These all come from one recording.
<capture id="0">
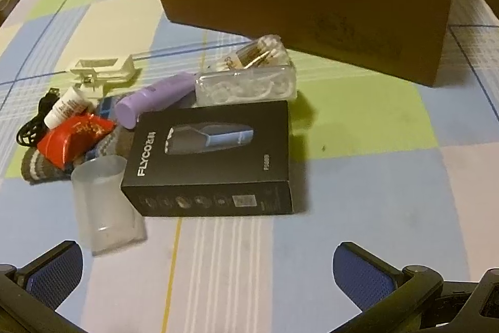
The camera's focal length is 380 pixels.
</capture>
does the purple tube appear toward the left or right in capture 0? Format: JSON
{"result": "left"}

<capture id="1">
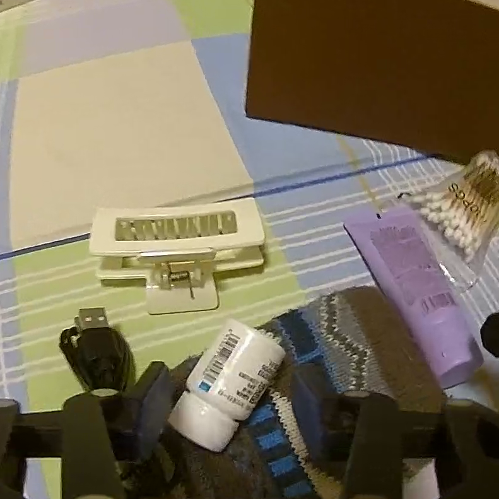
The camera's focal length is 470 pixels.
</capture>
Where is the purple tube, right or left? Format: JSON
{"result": "right"}

